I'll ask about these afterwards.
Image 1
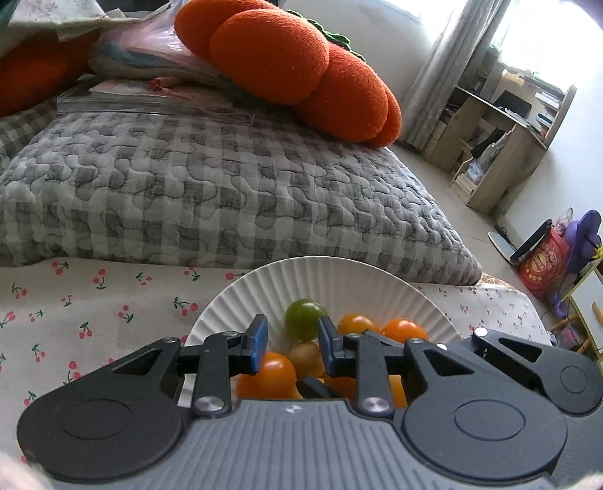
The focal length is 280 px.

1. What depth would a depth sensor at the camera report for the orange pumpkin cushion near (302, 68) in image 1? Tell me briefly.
About 23.5 cm.
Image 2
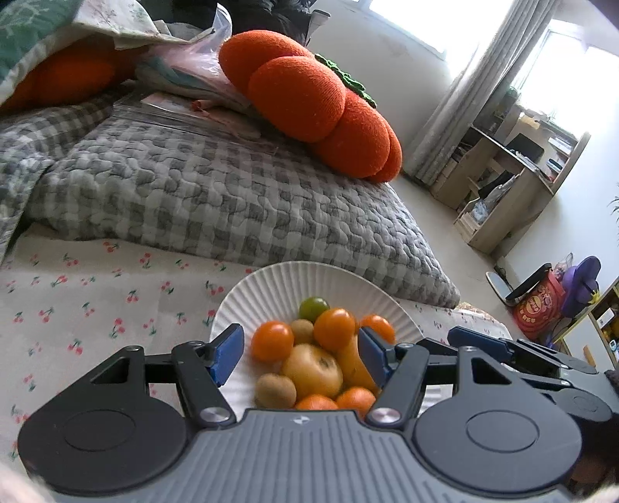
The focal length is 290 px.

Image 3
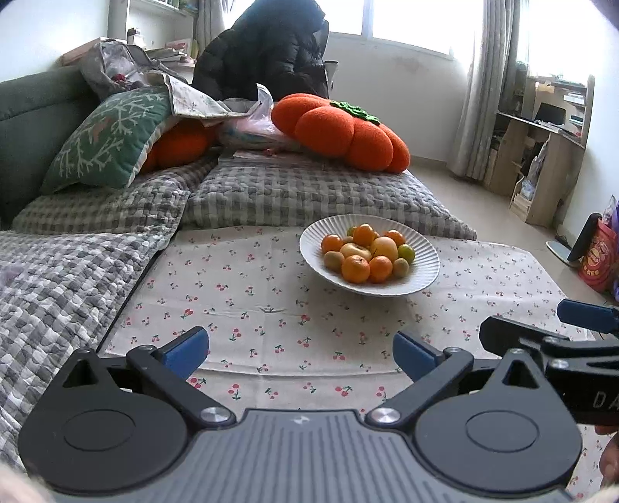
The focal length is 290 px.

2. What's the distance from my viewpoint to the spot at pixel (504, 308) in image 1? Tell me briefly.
The camera is 33.1 cm from the spot at pixel (504, 308) in image 1.
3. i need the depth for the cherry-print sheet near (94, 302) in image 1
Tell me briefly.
It's roughly 16.6 cm from the lens.
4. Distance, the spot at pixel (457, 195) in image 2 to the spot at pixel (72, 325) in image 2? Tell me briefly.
I get 254.8 cm.
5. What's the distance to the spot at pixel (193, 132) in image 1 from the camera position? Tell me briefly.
The camera is 24.0 cm from the spot at pixel (193, 132) in image 1.
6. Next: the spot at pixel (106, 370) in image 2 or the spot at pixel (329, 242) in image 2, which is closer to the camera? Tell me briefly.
The spot at pixel (106, 370) in image 2 is nearer the lens.
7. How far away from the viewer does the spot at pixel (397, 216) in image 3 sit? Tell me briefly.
Approximately 53.7 cm.
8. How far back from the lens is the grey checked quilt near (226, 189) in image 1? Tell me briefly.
It's about 21.1 cm away.
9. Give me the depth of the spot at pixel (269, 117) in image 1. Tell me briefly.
About 30.8 cm from the camera.
